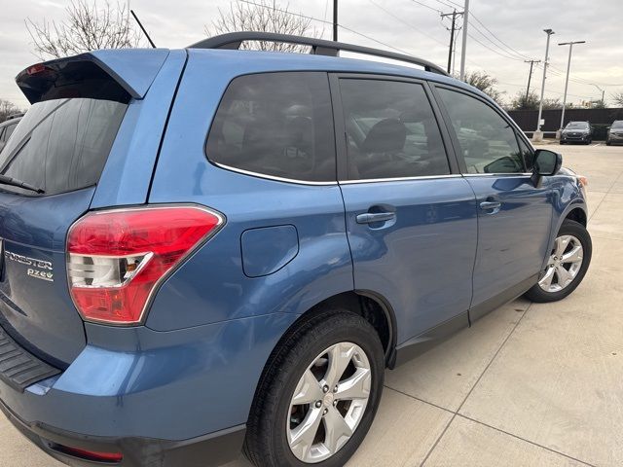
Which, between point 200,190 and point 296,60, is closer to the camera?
point 200,190

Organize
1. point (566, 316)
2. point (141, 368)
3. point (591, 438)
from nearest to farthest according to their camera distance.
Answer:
point (141, 368) < point (591, 438) < point (566, 316)

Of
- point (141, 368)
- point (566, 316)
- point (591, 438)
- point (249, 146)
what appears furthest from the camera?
point (566, 316)

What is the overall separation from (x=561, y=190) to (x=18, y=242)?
11.7 ft

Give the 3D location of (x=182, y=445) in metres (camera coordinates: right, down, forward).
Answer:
(-0.43, 0.70, 1.55)

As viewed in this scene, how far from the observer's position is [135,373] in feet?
4.64

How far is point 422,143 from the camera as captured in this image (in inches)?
98.0

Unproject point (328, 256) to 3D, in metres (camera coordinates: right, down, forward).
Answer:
(0.07, 0.09, 1.81)

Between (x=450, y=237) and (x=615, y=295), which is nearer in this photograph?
(x=450, y=237)

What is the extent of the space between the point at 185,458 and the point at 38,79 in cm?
170

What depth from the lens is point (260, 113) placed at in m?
1.80

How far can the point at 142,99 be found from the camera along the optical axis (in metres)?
1.57

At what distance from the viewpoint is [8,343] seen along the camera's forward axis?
185cm

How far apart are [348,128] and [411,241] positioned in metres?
0.61

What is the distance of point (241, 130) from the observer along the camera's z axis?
1722 mm

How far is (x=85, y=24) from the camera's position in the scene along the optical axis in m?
14.0

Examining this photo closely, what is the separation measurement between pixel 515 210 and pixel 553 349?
3.49ft

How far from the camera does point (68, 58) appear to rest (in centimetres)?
173

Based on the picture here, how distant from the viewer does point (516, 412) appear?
8.41 feet

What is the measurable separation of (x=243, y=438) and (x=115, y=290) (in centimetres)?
73

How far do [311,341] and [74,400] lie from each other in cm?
83

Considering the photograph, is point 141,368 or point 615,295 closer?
point 141,368

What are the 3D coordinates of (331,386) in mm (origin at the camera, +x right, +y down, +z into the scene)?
(85, 649, 1971)
